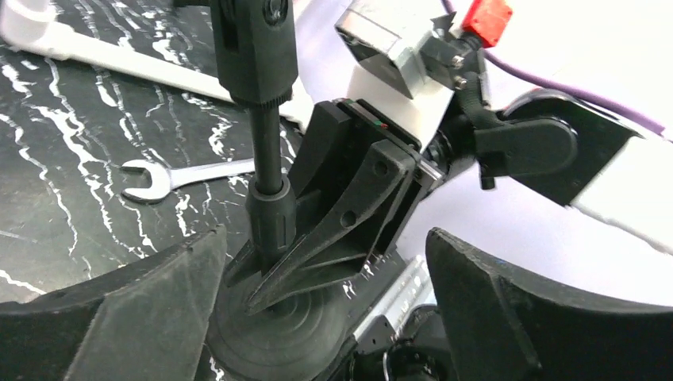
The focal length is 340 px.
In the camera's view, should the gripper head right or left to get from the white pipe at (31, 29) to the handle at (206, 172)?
right
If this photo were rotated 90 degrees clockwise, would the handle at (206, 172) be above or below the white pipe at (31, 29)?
below
